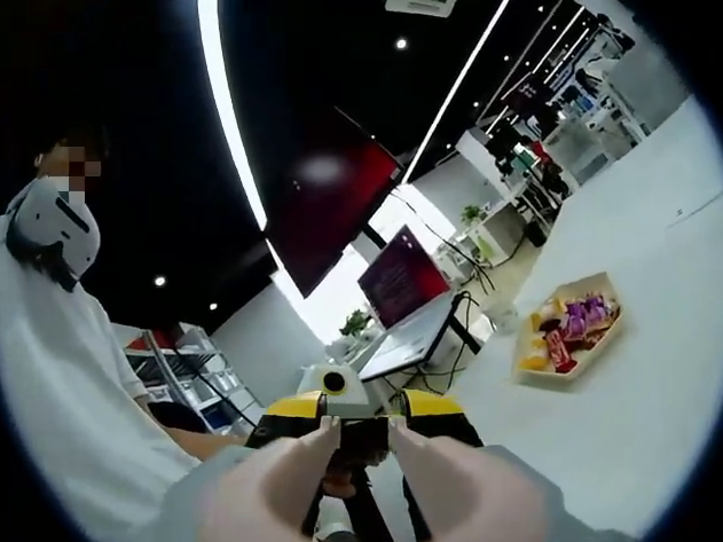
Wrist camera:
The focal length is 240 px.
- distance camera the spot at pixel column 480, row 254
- Its depth is about 3.96 m.
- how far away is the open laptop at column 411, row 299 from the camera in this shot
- Somewhere near 0.75 m.
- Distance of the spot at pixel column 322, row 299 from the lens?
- It's about 4.48 m away.
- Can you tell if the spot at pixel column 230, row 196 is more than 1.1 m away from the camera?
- Yes
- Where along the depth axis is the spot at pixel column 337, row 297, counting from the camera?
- Around 4.53 m.
